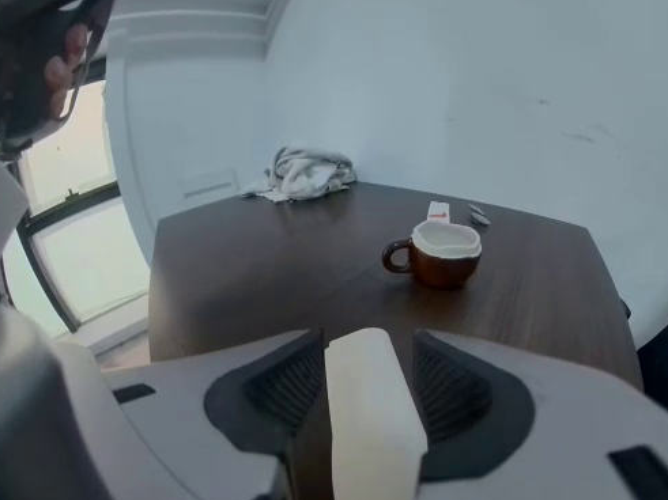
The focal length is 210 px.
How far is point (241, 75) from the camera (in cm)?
122.6
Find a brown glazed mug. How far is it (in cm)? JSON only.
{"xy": [441, 250], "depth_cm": 25.6}
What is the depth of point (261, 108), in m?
1.419
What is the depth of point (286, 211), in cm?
64.9
